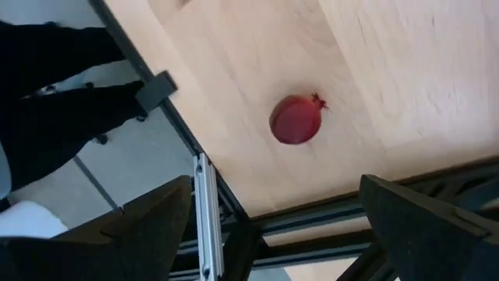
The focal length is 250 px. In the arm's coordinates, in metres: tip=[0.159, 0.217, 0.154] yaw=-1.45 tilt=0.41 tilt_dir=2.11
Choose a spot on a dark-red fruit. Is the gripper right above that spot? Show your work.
Dark-red fruit: at (296, 119)
Going straight down, the gripper lands at: (323, 86)
Error right in the image: about -0.015 m
Error up in the image: about -0.020 m
Image right, in the arm's axes = (cos(yaw), sin(yaw)) = (cos(-1.45), sin(-1.45)) = (0.121, -0.993)
Image up, in the arm's axes = (-sin(yaw), cos(yaw)) = (0.993, 0.121)
Move = error right * image right + error up * image up = -0.015 * (0.121, -0.993) + (-0.020) * (0.993, 0.121) = (-0.022, 0.012) m
New position = tip + move = (0.159, 0.217) + (-0.022, 0.012) = (0.137, 0.229) m
Length of the move = sqrt((-0.022)^2 + 0.012^2) = 0.025 m
Lined up (within 0.02 m)? 0.025 >= 0.02, so no
